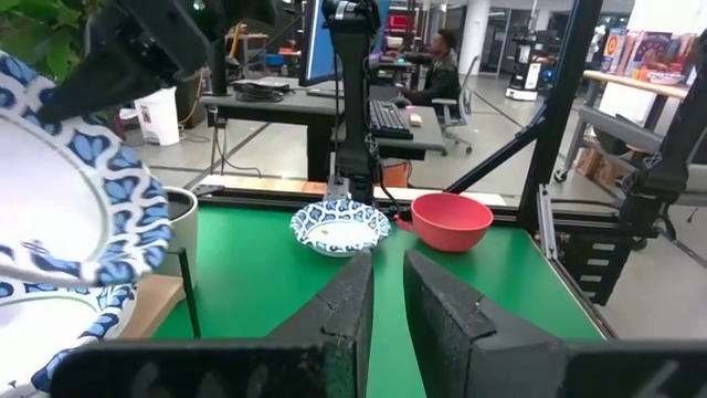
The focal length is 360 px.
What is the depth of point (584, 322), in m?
0.54
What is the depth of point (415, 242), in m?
0.71
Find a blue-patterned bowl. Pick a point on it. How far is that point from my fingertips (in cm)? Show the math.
Where the fingertips would meet: pixel (389, 265), depth ≈ 11.0 cm
Blue-patterned bowl: pixel (343, 227), depth ≈ 72.8 cm
Ahead = object depth - fingertip depth = 72.8 - 11.0 = 61.8 cm
Right of the fingertips ≈ -3.8 cm
Down from the fingertips ≈ 3.0 cm
Distance = sqrt(ahead^2 + right^2 + down^2) = sqrt(61.8^2 + (-3.8)^2 + 3.0^2) = 62.0 cm
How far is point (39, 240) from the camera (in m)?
0.21
